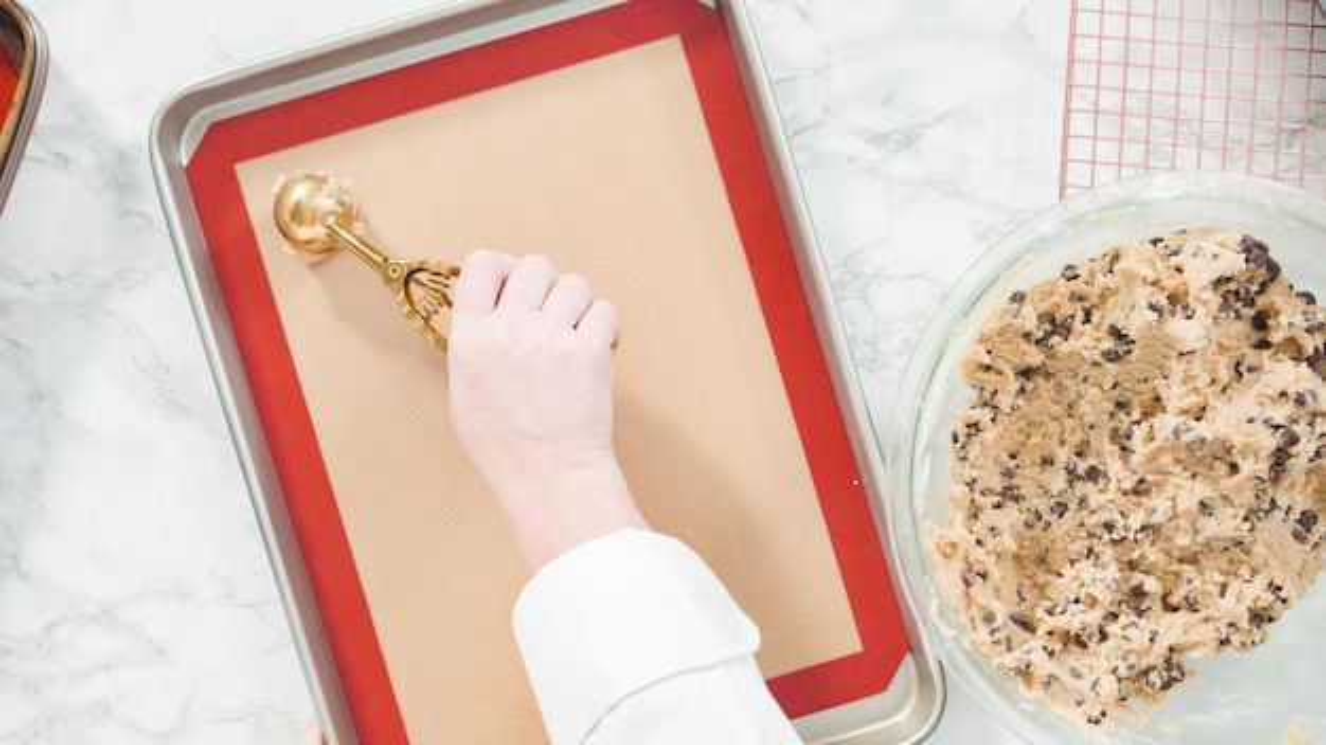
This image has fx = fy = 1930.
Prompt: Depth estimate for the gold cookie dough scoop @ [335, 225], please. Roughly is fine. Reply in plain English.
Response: The gold cookie dough scoop @ [335, 225] is at a depth of 100 centimetres.

